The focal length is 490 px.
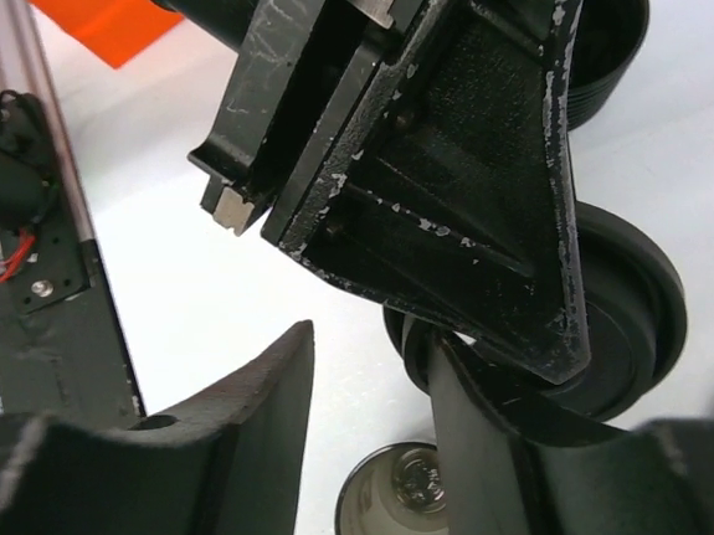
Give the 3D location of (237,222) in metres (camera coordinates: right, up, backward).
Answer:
(-0.023, 0.009, -0.097)

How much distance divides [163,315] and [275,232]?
33.9 centimetres

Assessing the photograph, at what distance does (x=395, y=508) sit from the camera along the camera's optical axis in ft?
1.109

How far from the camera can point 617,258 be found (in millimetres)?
123

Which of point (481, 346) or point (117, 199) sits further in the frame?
point (117, 199)

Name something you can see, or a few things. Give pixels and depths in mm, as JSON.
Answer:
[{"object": "open cup", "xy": [399, 521], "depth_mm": 333}]

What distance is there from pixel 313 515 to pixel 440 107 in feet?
1.133

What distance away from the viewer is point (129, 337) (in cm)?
40.9

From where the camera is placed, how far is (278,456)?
90 millimetres

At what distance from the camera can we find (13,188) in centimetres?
39.5

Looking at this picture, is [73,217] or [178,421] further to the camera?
[73,217]

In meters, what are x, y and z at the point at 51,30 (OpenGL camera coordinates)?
(-0.294, 0.228, -0.476)

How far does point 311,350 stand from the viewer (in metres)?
0.132

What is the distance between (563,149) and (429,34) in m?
0.033

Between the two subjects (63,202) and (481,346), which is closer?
(481,346)

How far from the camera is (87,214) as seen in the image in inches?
17.17

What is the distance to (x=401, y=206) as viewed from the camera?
0.100 m

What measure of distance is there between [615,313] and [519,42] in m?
0.075
